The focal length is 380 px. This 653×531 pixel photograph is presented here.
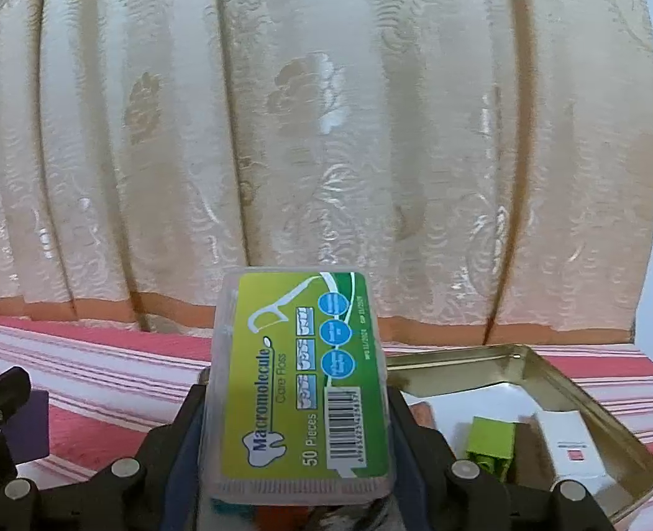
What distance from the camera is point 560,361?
1.266 ft

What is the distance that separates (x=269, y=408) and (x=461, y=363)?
0.26m

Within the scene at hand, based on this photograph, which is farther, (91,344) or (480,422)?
(91,344)

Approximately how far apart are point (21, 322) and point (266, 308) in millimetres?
506

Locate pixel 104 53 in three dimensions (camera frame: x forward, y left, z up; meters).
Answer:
(0.356, 0.261, 0.268)

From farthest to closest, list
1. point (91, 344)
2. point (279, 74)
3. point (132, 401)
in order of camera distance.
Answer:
point (91, 344)
point (279, 74)
point (132, 401)

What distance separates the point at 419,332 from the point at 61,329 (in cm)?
44.9

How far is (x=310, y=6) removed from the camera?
0.31m

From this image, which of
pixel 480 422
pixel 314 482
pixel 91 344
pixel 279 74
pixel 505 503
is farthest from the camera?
pixel 91 344

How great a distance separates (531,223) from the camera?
363 mm

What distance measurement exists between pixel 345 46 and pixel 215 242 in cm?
24.1

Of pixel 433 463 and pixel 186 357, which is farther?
pixel 186 357

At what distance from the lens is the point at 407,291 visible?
0.42 metres

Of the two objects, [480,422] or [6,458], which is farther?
[480,422]

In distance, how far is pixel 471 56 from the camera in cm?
32.3

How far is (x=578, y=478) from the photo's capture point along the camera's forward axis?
0.17 metres

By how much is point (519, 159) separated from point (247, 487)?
397 mm

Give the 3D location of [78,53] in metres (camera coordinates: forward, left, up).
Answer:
(0.311, 0.266, 0.246)

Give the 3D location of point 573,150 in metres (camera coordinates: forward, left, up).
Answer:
(0.340, -0.271, 0.129)

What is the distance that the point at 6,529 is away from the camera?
0.04 m

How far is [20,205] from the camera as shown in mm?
362

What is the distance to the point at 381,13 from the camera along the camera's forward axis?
14.30 inches

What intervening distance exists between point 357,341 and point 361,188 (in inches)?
10.92
